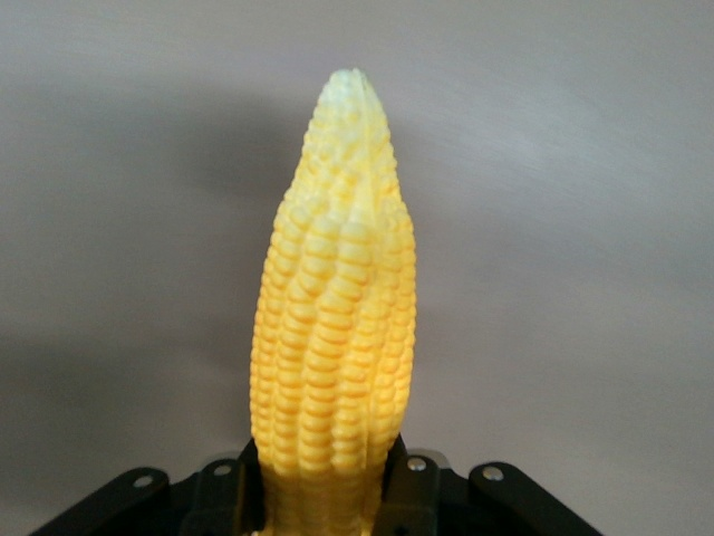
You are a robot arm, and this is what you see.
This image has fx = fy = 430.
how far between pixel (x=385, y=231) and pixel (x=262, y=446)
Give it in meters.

The direct distance between pixel (x=385, y=231) and pixel (x=262, y=446) works out to 0.069 m.

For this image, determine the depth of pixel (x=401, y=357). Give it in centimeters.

From the lens, pixel (x=401, y=357) is about 11.3 cm away.

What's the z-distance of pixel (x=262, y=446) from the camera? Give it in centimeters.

Pixel (x=262, y=446) sits 12.0 cm from the camera.

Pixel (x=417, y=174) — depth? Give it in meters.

Pixel (x=417, y=174) appears at a camera distance of 0.203 m.

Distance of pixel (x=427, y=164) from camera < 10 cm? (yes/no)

no

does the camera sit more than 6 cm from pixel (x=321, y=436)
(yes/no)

yes

